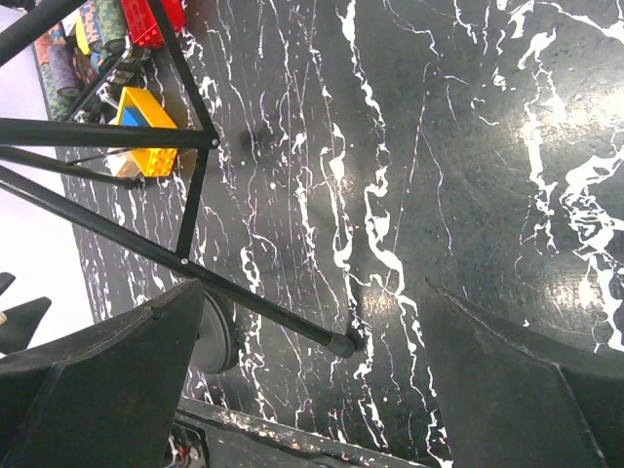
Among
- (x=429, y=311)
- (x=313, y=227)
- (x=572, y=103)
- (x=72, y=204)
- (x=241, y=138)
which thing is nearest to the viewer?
(x=429, y=311)

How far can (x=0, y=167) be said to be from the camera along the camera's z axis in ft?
0.785

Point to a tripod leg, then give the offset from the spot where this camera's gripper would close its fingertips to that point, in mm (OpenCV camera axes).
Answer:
[263,307], offset (-37, 35, 152)

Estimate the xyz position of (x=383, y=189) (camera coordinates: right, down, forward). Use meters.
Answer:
(0.055, -0.037, 0.294)

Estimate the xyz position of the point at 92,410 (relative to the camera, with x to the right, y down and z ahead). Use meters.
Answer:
(-0.044, 0.035, 0.076)

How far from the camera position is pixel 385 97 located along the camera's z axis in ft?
0.921

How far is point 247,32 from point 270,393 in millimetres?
377

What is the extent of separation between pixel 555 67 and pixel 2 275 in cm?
53.8

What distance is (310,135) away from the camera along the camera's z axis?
0.332 metres

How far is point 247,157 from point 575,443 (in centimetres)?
36.5

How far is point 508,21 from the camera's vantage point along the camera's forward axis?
8.74 inches

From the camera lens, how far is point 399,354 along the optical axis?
0.308 m

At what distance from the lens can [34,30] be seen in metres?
0.252

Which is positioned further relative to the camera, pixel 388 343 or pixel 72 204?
pixel 388 343

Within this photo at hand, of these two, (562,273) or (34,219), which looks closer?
(562,273)

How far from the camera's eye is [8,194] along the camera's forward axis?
0.739m

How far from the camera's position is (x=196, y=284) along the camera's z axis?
144mm

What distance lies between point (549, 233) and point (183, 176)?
39.6cm
